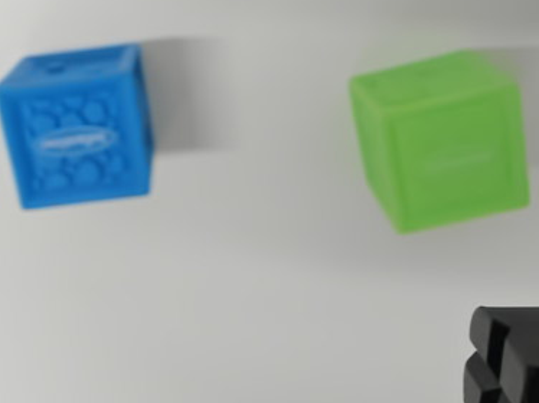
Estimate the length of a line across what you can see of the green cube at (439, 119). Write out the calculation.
Actual size ~ 7.2 cm
Edges: (426, 61), (462, 219)
Size in the image = sqrt((462 - 426)**2 + (219 - 61)**2) = 162 px
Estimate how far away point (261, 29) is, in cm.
32.7
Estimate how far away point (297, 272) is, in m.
0.366
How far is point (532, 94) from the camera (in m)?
0.336
